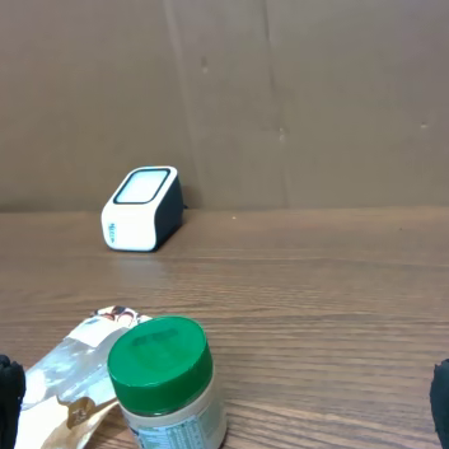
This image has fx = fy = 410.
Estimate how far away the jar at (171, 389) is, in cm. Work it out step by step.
True span ~ 5.8 cm
Opposite edges: (121, 403), (213, 379)
Apparent span = sqrt((213 - 121)**2 + (403 - 379)**2) = 95 px
Distance from the camera = focal length * true span / apparent span = 410 * 5.8 / 95 = 25.0 cm
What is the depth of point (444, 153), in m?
0.543
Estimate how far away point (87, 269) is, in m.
0.569
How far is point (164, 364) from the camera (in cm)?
25.3
